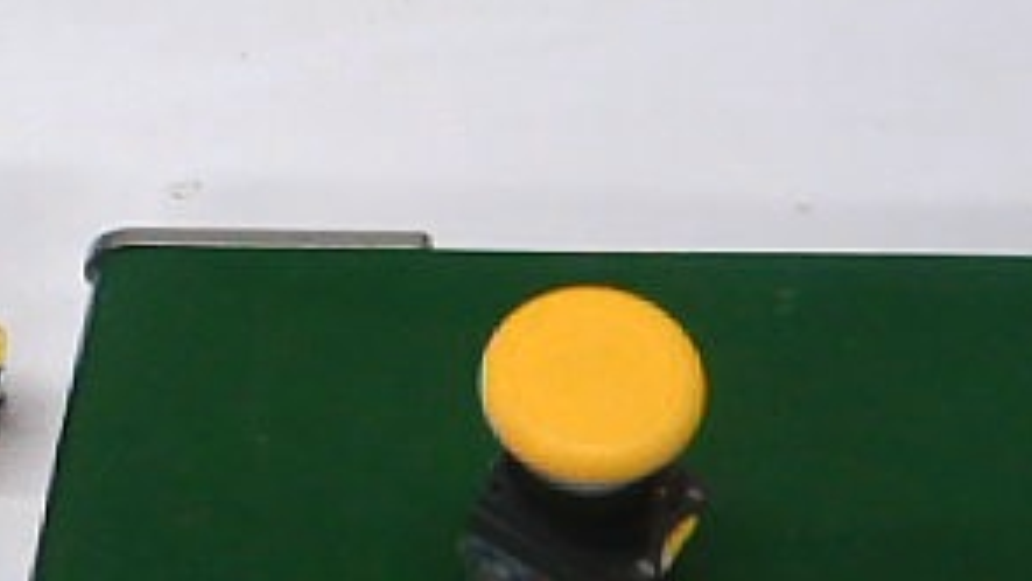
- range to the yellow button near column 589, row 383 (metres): 0.288
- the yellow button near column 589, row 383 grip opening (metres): 0.038
